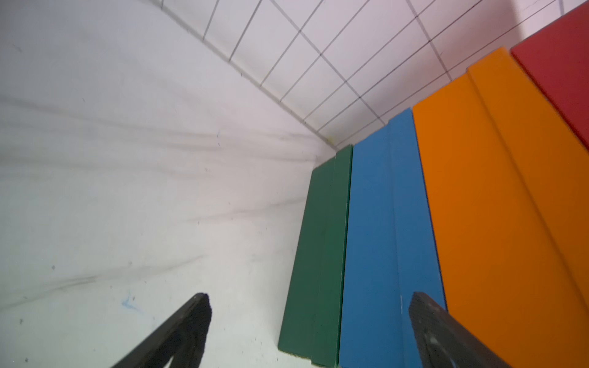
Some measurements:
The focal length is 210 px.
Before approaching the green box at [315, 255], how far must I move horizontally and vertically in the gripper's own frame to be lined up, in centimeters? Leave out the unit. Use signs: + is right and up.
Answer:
2, -16
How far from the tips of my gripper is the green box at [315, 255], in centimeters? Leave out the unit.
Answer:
24
